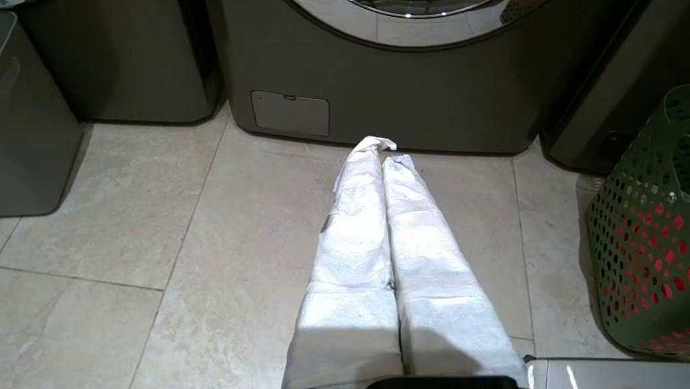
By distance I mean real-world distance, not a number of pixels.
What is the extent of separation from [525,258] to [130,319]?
734 mm

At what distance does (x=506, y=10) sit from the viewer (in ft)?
2.218

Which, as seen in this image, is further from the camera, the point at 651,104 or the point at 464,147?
the point at 464,147

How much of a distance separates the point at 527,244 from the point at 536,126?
9.74 inches

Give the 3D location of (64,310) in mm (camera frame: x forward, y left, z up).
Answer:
(755, 488, -201)

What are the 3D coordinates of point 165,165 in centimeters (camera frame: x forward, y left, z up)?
(93.4, 38.6, 6.2)

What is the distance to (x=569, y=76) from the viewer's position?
0.805 m

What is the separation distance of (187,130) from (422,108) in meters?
0.528

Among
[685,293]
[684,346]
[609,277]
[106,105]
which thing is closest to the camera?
[685,293]

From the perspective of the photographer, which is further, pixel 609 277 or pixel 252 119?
pixel 252 119

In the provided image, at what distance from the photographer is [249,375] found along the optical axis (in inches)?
28.21

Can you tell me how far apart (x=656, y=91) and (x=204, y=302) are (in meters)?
0.879

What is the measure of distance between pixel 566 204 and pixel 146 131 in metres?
0.933

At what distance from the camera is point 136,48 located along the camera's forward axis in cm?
80.7

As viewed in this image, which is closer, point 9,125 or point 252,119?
point 9,125

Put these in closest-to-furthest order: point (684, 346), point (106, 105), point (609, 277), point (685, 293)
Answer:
1. point (685, 293)
2. point (684, 346)
3. point (609, 277)
4. point (106, 105)

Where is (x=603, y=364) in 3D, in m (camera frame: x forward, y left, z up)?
(0.514, -0.301, -0.198)

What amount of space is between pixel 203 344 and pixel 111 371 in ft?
0.484

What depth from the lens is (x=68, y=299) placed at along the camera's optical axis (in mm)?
766

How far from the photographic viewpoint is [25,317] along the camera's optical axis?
745mm

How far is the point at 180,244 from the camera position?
2.746 feet

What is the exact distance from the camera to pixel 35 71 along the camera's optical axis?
0.772 metres

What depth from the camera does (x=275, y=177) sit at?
935 millimetres
